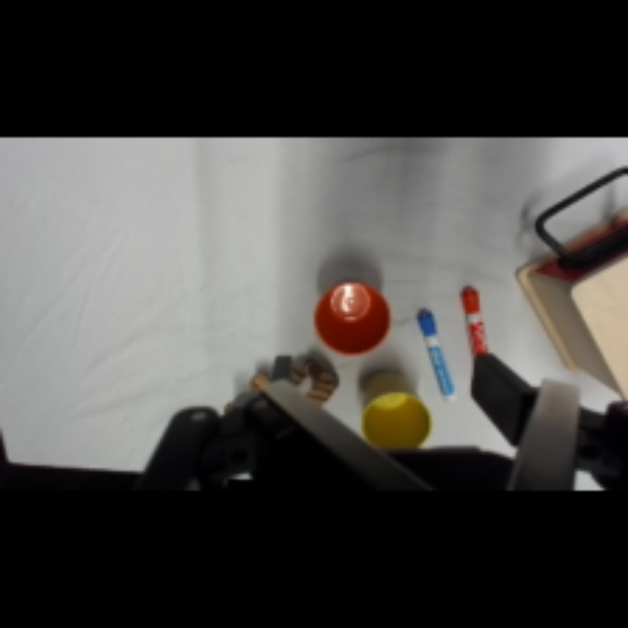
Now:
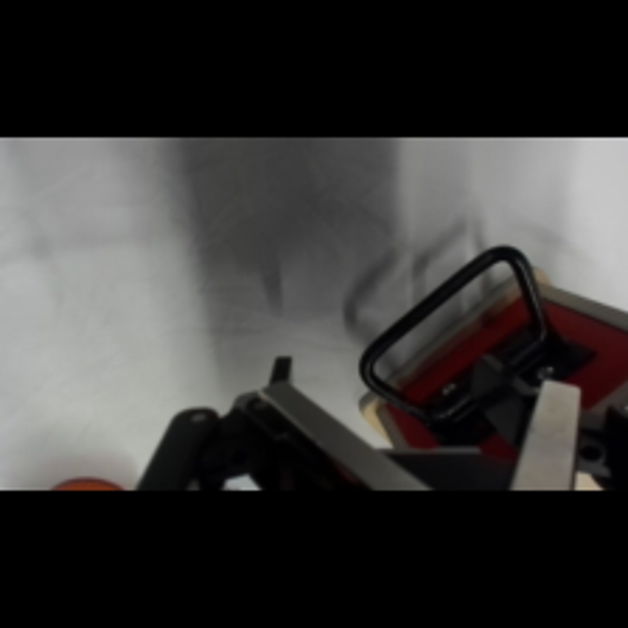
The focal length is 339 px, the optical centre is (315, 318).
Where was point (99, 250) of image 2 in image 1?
[404, 158]
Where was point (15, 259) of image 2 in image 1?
[369, 156]
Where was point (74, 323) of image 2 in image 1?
[381, 191]
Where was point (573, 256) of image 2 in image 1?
out of view
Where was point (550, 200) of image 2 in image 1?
out of view
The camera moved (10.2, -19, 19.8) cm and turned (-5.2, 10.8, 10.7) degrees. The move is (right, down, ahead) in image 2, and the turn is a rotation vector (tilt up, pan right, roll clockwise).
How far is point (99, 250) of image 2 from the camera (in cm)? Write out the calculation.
Match in image 1: (404, 158)
Lens distortion: small
With the camera's turn undone = (404, 158) rotated by (5.2, -10.8, -10.7) degrees = (307, 115)
Disparity in x = 307 - 99 = 208 px
Pixels from centre = 307 - 315 = -8 px
Depth = (focal length * move right - pixels from centre * move ahead) / disparity = (339 * 10.2 - (-8) * 19.8) / 208 = (3457.8 - (-158.4)) / 208 = 3616.2 / 208 = 17.4 cm
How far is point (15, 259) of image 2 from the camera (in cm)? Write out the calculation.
Match in image 1: (369, 156)
Lens distortion: small
With the camera's turn undone = (369, 156) rotated by (5.2, -10.8, -10.7) degrees = (271, 116)
Disparity in x = 271 - 15 = 256 px
Pixels from centre = 271 - 315 = -44 px
Depth = (focal length * move right - pixels from centre * move ahead) / disparity = (339 * 10.2 - (-44) * 19.8) / 256 = (3457.8 - (-871.2)) / 256 = 4329 / 256 = 16.9 cm
